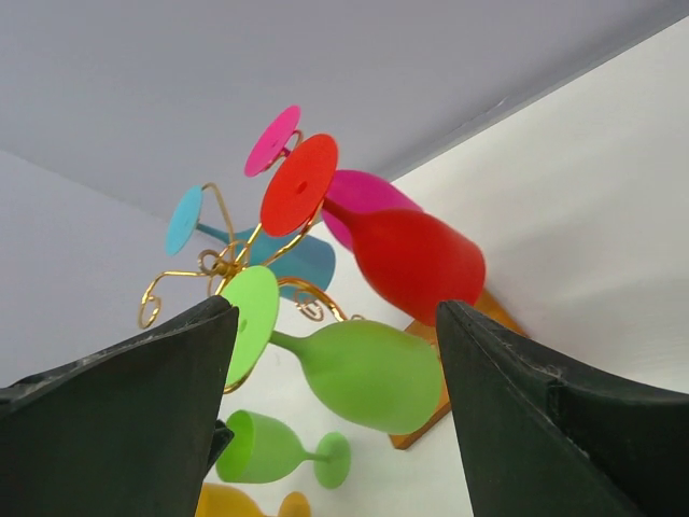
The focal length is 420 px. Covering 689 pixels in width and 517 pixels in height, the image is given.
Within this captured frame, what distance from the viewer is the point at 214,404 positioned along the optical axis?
0.128m

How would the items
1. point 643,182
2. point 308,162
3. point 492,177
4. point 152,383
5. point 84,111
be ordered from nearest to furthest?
point 152,383 < point 308,162 < point 643,182 < point 492,177 < point 84,111

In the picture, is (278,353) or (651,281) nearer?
(651,281)

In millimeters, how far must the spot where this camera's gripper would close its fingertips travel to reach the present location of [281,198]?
150

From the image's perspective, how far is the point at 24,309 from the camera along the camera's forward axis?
0.726 meters

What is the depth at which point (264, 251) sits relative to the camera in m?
0.444

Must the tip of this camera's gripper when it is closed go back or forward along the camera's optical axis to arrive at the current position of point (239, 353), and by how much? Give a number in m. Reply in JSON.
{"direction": "forward", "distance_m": 0.092}

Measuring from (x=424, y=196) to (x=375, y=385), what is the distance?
0.456m

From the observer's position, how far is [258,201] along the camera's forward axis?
0.906m

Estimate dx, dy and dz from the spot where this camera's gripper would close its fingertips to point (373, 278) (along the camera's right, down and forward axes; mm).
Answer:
(26, -1, 169)

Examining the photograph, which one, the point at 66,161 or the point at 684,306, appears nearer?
the point at 684,306

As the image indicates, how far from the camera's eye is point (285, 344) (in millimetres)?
283

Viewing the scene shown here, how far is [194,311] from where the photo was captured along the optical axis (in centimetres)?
12.4

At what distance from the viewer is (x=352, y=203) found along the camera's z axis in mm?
391

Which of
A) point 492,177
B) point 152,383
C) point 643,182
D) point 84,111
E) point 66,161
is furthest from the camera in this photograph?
point 66,161

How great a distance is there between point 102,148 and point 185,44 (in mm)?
305

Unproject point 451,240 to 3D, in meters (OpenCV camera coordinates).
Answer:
(0.084, -0.011, 0.322)

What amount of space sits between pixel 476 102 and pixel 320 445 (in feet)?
1.891

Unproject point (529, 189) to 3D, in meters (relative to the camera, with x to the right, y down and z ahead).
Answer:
(0.247, -0.087, 0.555)

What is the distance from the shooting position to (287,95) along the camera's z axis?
65.7cm

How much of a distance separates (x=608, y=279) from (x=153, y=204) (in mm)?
853

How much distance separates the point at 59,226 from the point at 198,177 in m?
0.280

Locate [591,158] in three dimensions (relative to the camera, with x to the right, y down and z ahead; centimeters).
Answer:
(30.3, -11.7, 50.8)

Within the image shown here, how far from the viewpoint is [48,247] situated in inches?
30.80

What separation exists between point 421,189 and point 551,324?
32.3 cm

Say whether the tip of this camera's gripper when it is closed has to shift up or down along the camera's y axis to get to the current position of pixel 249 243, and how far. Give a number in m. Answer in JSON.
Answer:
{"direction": "up", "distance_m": 0.028}

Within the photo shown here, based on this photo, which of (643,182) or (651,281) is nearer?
(651,281)
